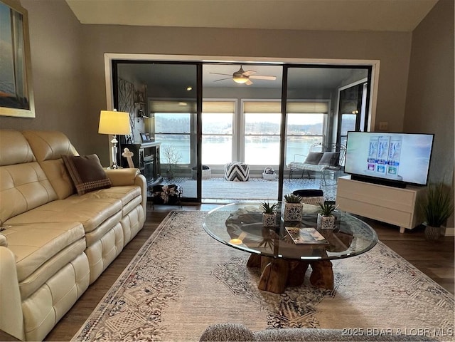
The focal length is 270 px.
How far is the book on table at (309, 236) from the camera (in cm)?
191.7
